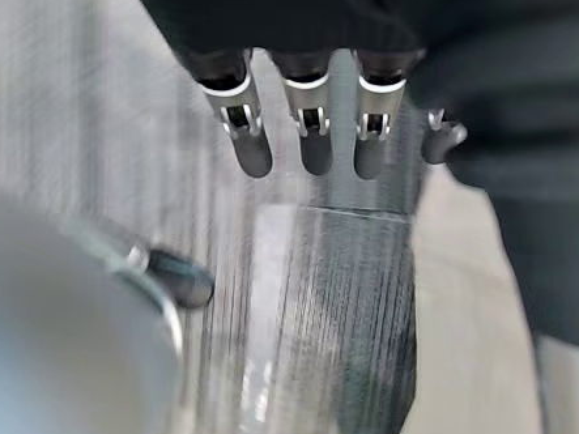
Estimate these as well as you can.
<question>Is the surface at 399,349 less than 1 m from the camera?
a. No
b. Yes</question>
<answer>b.</answer>
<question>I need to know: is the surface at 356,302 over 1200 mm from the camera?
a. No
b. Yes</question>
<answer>a.</answer>
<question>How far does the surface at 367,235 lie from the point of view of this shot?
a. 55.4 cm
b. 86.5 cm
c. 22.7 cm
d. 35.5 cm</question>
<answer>a.</answer>
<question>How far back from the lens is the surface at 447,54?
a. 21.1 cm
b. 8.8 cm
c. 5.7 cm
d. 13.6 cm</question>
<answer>c.</answer>
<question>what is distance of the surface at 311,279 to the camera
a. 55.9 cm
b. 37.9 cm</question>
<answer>a.</answer>
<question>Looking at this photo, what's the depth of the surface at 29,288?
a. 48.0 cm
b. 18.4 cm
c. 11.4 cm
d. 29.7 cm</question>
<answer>b.</answer>
